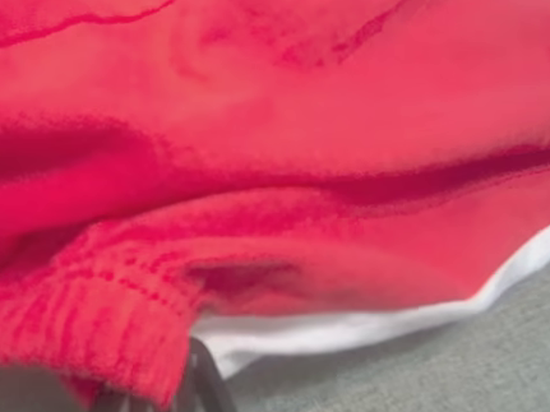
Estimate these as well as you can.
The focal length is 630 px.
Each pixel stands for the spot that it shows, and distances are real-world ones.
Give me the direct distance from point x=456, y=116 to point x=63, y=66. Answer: I get 4.4 inches.
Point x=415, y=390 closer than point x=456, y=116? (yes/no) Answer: Yes
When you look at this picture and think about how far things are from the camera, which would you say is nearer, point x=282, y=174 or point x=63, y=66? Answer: Point x=63, y=66.
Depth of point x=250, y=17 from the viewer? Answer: Approximately 6.6 inches.
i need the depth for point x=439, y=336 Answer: It's 6.6 inches away.
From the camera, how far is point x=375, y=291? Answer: Maybe 5.5 inches.
